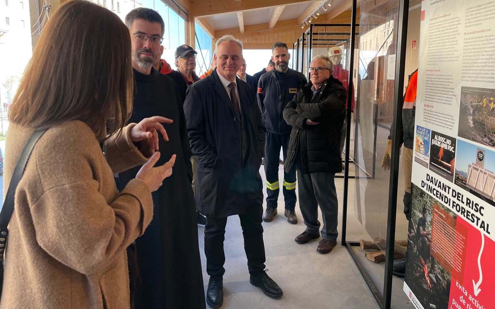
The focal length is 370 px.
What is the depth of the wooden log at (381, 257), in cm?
286.5
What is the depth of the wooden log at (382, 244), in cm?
297.2
